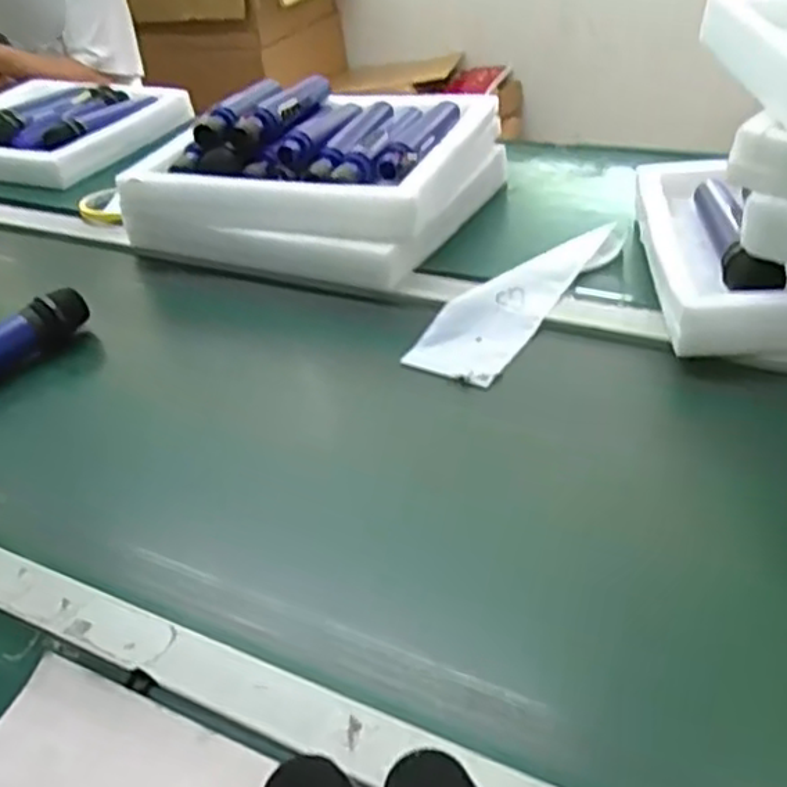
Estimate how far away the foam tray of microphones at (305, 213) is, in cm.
98.3
